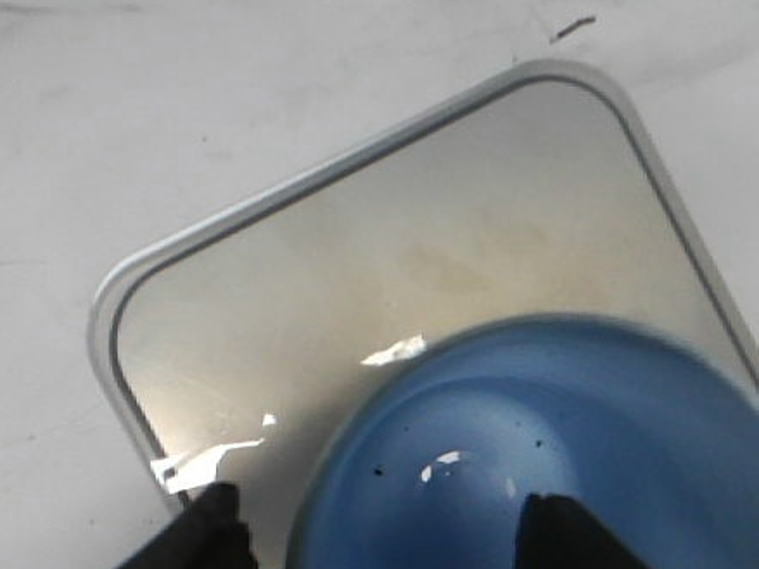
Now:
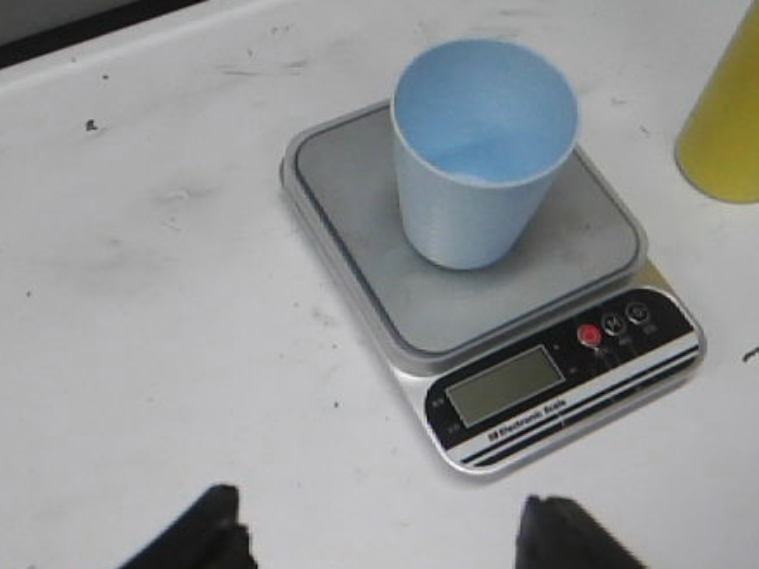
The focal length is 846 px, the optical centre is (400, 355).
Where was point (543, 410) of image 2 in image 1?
out of view
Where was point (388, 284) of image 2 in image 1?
out of view
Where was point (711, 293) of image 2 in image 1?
out of view
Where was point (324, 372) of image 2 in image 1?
out of view
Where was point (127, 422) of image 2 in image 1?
out of view
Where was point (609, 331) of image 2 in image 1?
out of view
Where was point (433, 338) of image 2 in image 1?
out of view
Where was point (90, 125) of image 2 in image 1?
out of view
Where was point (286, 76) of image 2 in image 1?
[112, 23]
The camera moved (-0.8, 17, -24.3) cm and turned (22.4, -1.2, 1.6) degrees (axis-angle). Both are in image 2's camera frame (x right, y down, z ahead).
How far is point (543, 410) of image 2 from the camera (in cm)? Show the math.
Same point in image 1: out of view, so can't triangulate
Depth ≈ 39.0 cm
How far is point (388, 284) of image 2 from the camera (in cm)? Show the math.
Same point in image 1: out of view, so can't triangulate
Depth ≈ 39.5 cm
